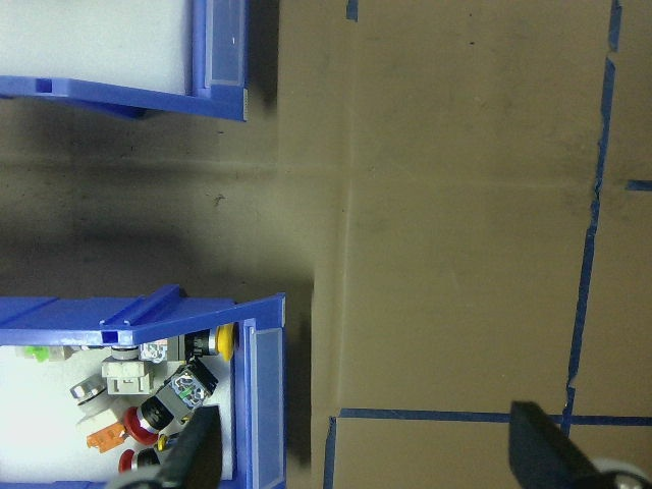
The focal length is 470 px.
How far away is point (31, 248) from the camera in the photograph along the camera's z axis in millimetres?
445

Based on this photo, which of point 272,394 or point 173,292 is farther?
point 173,292

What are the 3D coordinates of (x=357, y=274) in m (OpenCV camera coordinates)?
(0.026, 0.029, 0.451)

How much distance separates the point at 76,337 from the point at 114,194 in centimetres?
17.6

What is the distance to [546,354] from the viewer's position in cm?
46.5

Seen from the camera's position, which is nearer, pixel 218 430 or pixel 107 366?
pixel 218 430

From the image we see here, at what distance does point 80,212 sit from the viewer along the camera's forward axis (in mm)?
440

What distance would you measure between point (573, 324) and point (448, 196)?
0.585 ft

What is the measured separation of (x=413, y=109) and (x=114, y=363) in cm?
35.0

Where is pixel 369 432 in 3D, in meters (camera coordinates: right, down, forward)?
(0.040, 0.191, 0.476)

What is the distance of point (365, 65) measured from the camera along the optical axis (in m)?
0.423

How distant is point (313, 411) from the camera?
0.472 metres

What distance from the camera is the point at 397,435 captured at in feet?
1.563

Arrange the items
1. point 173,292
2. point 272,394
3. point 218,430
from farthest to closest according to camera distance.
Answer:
1. point 173,292
2. point 272,394
3. point 218,430

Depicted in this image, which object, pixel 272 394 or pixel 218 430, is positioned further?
pixel 272 394

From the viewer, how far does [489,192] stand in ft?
1.447

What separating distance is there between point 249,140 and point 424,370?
0.915 feet

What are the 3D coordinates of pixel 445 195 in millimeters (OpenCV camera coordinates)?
(108, -46, 441)

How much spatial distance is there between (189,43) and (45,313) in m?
0.252

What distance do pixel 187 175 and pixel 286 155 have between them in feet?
0.307

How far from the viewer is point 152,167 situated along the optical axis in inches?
17.10

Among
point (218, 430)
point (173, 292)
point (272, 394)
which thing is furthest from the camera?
point (173, 292)

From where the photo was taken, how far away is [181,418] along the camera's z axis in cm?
41.3
